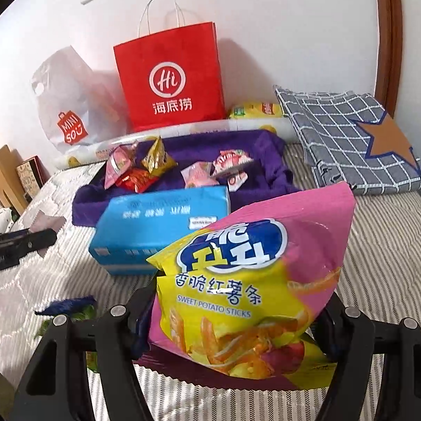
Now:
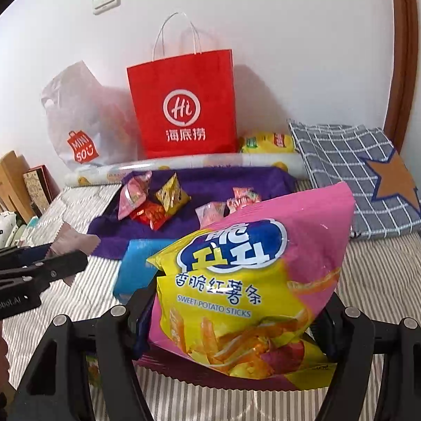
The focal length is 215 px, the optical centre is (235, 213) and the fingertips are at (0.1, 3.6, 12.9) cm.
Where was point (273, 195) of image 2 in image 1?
[261, 156]
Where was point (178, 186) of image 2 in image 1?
[163, 149]
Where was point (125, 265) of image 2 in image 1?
[103, 222]
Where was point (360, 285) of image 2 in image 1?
[361, 238]
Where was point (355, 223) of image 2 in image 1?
[350, 177]
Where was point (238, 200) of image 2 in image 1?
[223, 156]
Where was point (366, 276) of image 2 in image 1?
[366, 230]
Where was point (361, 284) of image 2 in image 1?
[362, 237]
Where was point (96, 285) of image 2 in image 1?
[78, 253]
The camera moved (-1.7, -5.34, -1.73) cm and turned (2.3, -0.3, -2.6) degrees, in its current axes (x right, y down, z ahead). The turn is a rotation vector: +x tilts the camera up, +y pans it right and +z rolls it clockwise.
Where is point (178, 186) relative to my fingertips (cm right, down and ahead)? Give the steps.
Match in image 1: (163, 149)
Lens distortion: too large to triangulate
Depth by eye ≈ 35.3 cm
Right of the camera ≈ -9.5 cm
Down from the camera ≈ -4.5 cm
Offset = (right, down, depth) − fingertips = (-9.5, -4.5, 35.3) − (0.1, 3.6, 12.9) = (-9.6, -8.1, 22.4) cm
Is that point where the fingertips would close? no
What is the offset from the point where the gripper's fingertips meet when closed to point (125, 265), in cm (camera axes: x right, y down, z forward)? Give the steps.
Match in image 1: (103, 222)
Lens distortion: too large to triangulate
Depth by eye ≈ 23.1 cm
Right of the camera ≈ -13.2 cm
Down from the camera ≈ 6.3 cm
Offset = (right, down, depth) − fingertips = (-13.2, 6.3, 23.1) − (0.1, 3.6, 12.9) = (-13.3, 2.7, 10.2) cm
Is that point where the fingertips would close? no
